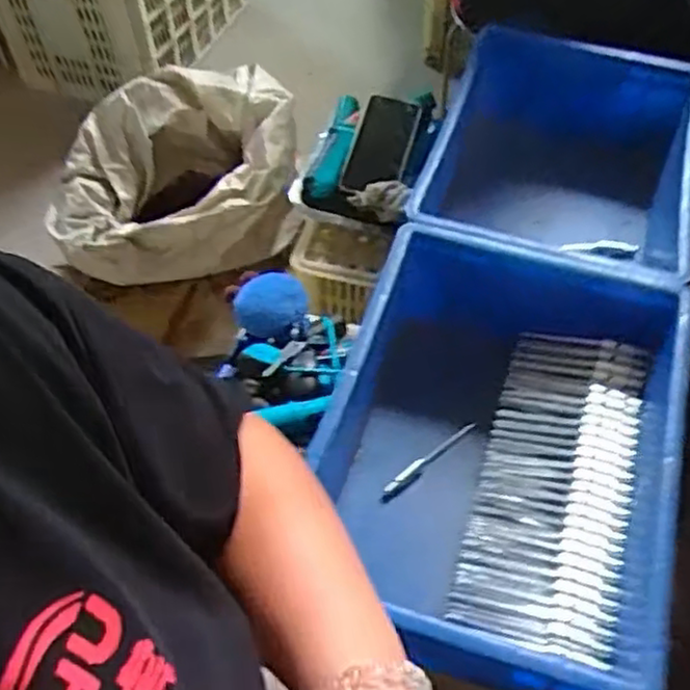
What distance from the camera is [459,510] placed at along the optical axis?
709 mm

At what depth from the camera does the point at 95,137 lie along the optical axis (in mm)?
1172

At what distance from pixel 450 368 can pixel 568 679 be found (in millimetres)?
341

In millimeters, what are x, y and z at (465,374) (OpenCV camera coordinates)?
(126, 31, 776)

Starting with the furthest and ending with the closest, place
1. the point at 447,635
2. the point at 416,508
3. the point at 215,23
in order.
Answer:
the point at 215,23, the point at 416,508, the point at 447,635

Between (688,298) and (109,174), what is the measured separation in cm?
86.6

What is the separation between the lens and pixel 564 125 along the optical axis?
0.960 metres

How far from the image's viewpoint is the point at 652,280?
712 mm

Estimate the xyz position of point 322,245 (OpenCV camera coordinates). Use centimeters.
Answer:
(-2.8, -12.6, 94.4)

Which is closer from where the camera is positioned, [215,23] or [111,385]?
[111,385]

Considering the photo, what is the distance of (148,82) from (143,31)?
248 mm

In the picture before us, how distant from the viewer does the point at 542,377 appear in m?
0.761

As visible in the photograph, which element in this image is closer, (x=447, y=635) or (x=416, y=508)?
(x=447, y=635)

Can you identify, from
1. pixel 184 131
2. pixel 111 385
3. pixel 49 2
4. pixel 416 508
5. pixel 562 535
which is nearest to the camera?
pixel 111 385

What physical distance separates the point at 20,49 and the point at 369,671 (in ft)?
4.910

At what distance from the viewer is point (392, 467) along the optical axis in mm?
742

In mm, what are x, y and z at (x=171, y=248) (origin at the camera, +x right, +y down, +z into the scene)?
(-245, -136, 1057)

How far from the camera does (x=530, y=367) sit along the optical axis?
2.517 feet

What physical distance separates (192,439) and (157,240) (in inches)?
29.81

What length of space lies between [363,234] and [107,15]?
74.1 centimetres

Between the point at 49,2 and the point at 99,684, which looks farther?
the point at 49,2

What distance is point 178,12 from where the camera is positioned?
139.9 cm

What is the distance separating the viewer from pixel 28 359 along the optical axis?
0.233 m
